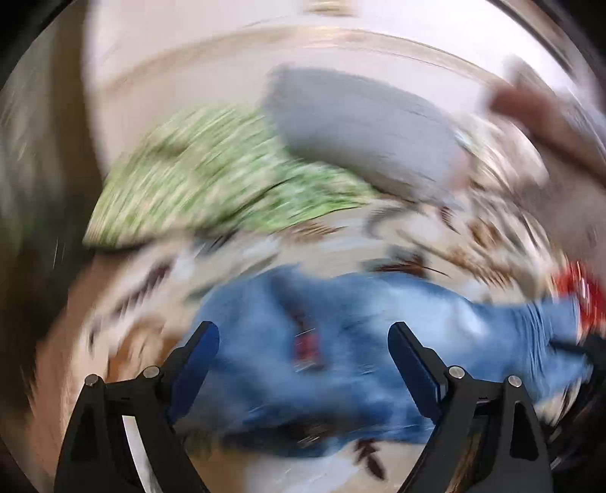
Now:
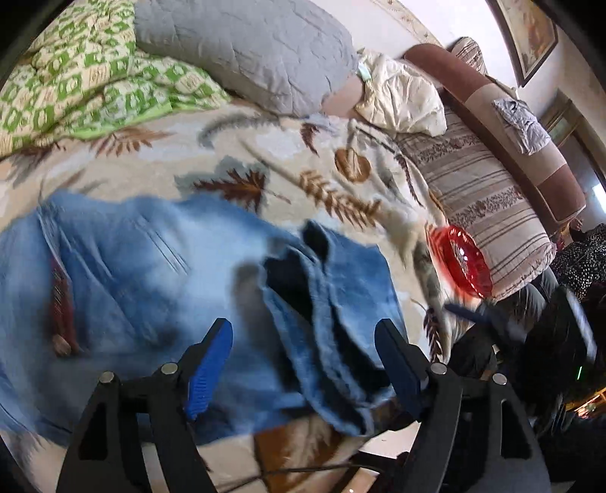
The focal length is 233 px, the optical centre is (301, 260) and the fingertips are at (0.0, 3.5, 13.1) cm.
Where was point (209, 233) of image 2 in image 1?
[408, 296]
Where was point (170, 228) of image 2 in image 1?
[381, 293]
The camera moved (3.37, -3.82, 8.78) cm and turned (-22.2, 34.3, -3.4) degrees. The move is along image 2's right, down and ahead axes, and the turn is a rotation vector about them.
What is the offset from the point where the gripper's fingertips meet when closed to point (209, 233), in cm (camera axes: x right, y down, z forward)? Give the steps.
In image 1: (408, 296)
Lens distortion: too large to triangulate
Estimated depth ≈ 17.5 cm
Right of the camera ≈ -7.4 cm
Down from the camera ≈ -2.2 cm
Offset = (right, down, depth) − fingertips = (-7.4, -2.2, 17.5) − (0.0, 3.5, 13.1) = (-7.4, -5.7, 4.4) cm
Is that point where the fingertips would close? no
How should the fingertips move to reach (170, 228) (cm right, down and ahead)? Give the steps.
In image 1: (381, 293)
Lens distortion: too large to triangulate
Estimated depth ≈ 15.5 cm
Right of the camera ≈ -9.9 cm
Down from the camera ≈ -2.5 cm
Offset = (right, down, depth) − fingertips = (-9.9, -2.5, 15.5) − (0.0, 3.5, 13.1) = (-9.9, -6.0, 2.4) cm
Is that point where the fingertips would close? no
